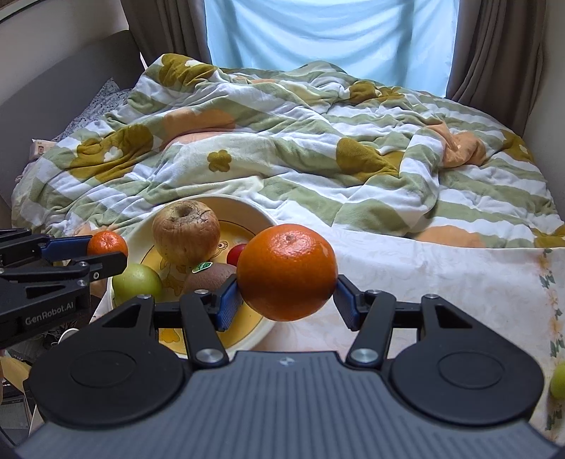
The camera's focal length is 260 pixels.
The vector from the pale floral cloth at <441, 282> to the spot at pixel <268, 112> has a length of 696mm.
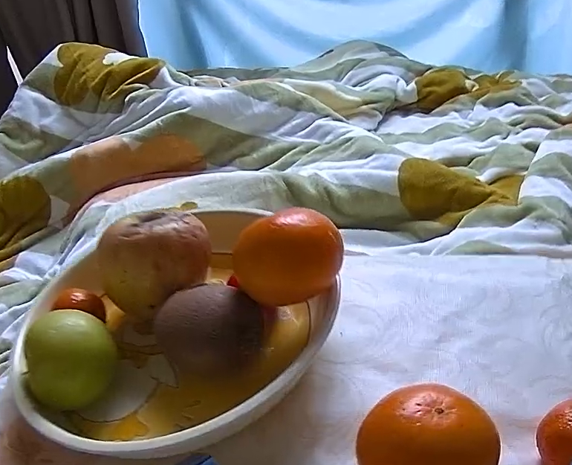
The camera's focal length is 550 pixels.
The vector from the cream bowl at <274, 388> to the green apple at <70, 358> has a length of 109mm.
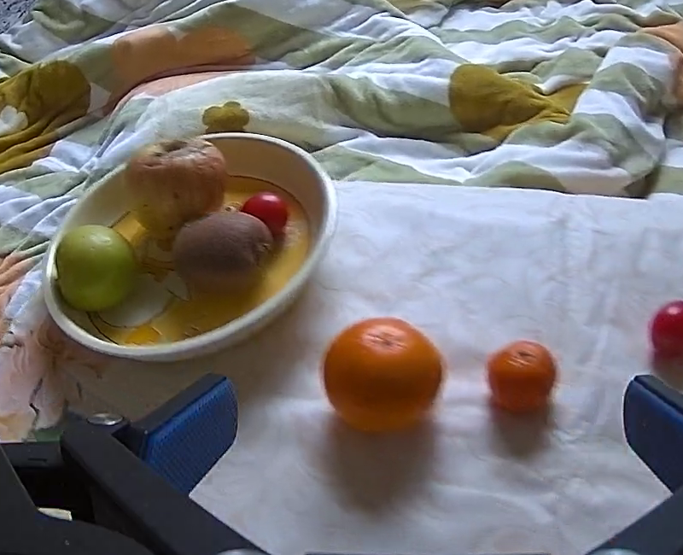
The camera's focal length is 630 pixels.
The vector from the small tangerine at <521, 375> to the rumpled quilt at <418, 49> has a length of 645mm.
